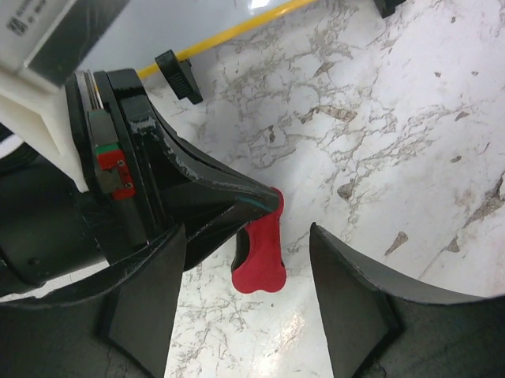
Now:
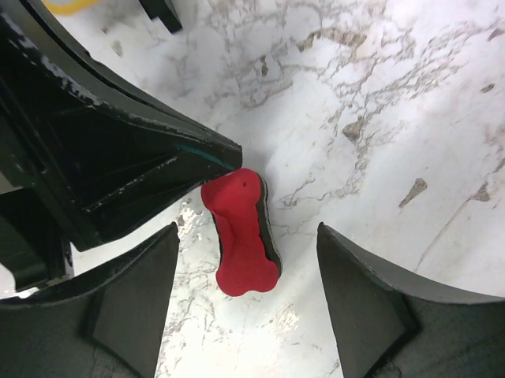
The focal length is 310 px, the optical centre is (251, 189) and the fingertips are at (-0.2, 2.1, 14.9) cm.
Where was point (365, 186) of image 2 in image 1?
[356, 237]
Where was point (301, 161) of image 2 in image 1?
[303, 215]
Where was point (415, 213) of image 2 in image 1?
[398, 261]
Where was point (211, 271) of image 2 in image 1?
[225, 306]
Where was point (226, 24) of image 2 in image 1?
[239, 98]
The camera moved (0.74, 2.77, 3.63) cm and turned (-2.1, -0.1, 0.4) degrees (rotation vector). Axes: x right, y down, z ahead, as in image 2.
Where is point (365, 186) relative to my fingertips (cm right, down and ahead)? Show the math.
In image 1: (356, 237)
Lens distortion: small
With the camera's turn undone = (356, 237) rotated by (2.1, 0.1, -0.4) degrees = (356, 225)
Shift in y = 225 − 186 = 39 px
Pixels from centre = 225 − 189 = 36 px
Depth = (focal length × move down − pixels from centre × move ahead) ÷ shift = (310 × 2.77 − 36 × 3.63) ÷ 39 = (858.7 − 130.68) ÷ 39 = 728.02 ÷ 39 = 18.7 cm
Right of the camera = (x − centre x) × depth ÷ focal length = (365 − 251) × 18.7 ÷ 310 = 6.9 cm
Down from the camera = (y − centre y) × depth ÷ focal length = (186 − 189) × 18.7 ÷ 310 = -0.2 cm
Offset = (right, down, depth) − fingertips = (6.9, -0.2, 18.7) − (-0.2, 2.1, 14.9) = (7.1, -2.3, 3.8) cm
If I closed now, would that point be between the fingertips? no
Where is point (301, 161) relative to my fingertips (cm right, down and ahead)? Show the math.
In image 1: (303, 215)
Lens distortion: small
With the camera's turn undone = (303, 215) rotated by (2.1, 0.1, -0.4) degrees = (304, 203)
Shift in y = 203 − 161 = 42 px
Pixels from centre = 203 − 189 = 14 px
Depth = (focal length × move down − pixels from centre × move ahead) ÷ shift = (310 × 2.77 − 14 × 3.63) ÷ 42 = (858.7 − 50.82) ÷ 42 = 807.88 ÷ 42 = 19.2 cm
Right of the camera = (x − centre x) × depth ÷ focal length = (301 − 251) × 19.2 ÷ 310 = 3.1 cm
Down from the camera = (y − centre y) × depth ÷ focal length = (161 − 189) × 19.2 ÷ 310 = -1.7 cm
Offset = (right, down, depth) − fingertips = (3.1, -1.7, 19.2) − (-0.2, 2.1, 14.9) = (3.3, -3.8, 4.3) cm
If I closed now, would that point be between the fingertips? no
